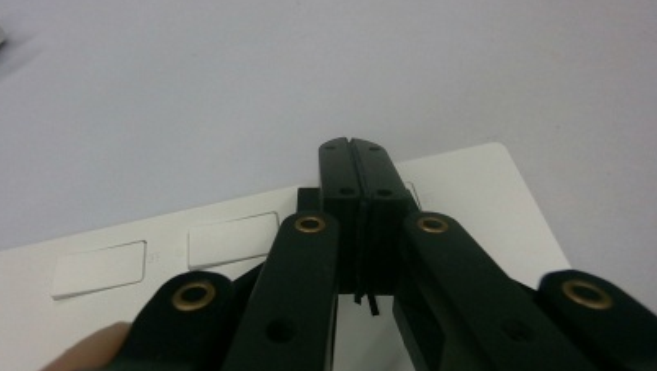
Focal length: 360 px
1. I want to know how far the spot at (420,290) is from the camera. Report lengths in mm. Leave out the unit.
70
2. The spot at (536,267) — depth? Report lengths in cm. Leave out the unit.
9.8
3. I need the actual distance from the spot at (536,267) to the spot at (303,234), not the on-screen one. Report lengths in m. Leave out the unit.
0.068
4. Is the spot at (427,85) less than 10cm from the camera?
No
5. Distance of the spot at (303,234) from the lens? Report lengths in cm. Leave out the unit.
7.4
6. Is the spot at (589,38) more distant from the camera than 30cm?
No
